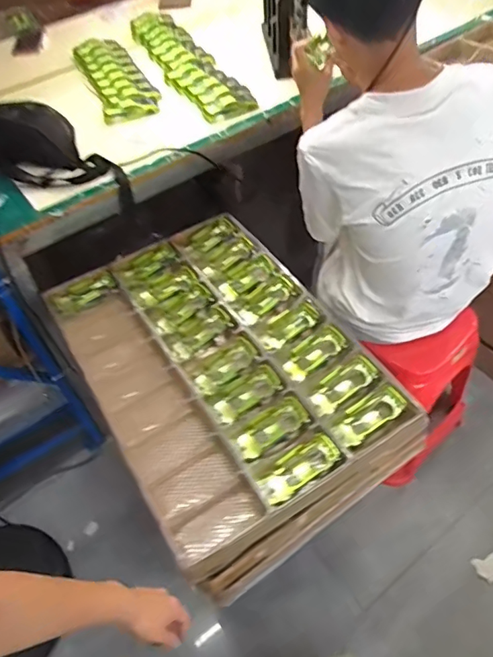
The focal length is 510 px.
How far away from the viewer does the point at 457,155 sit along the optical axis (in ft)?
2.69

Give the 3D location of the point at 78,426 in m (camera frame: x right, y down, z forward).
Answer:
(-0.472, 0.276, 1.429)

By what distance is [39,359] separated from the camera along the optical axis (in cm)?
124.6

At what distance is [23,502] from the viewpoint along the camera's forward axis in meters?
1.47

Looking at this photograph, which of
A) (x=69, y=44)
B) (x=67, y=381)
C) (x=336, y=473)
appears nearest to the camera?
(x=336, y=473)

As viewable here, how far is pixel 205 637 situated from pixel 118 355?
729 mm

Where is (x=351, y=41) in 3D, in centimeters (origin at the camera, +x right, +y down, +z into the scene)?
(17.4, -47.4, 83.7)

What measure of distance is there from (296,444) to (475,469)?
896 millimetres

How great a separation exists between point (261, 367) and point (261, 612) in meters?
0.71

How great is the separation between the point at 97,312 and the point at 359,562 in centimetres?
89.9

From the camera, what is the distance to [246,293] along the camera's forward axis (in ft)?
3.47

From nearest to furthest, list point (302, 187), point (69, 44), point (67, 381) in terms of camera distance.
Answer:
1. point (302, 187)
2. point (67, 381)
3. point (69, 44)

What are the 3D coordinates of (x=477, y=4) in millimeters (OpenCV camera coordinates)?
(684, -958, 1498)

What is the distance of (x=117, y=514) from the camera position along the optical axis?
1.44 m

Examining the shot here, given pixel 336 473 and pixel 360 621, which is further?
pixel 360 621

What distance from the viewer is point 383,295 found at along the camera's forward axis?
3.323ft

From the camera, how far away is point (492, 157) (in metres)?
0.83

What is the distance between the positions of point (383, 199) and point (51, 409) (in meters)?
1.01

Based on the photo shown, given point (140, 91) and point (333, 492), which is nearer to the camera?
point (333, 492)

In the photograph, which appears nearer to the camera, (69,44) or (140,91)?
(140,91)

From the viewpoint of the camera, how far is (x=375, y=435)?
0.84 m

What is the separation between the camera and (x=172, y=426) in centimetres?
89.4

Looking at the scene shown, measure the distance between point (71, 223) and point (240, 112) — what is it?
0.46 meters
